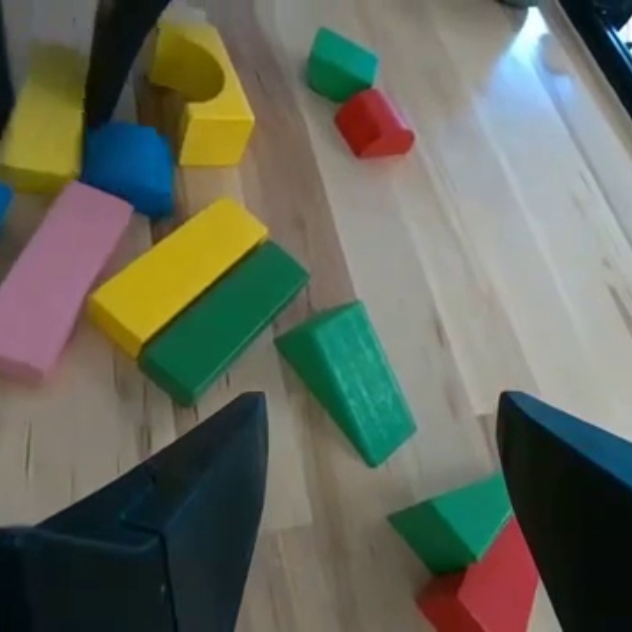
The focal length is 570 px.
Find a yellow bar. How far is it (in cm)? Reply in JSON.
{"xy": [151, 290], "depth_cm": 20.4}
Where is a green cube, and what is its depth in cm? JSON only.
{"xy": [343, 62], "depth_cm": 31.0}
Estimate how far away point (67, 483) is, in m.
0.176
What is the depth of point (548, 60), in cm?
46.8
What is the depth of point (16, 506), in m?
0.168
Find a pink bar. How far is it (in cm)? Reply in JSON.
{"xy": [18, 336], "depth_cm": 17.8}
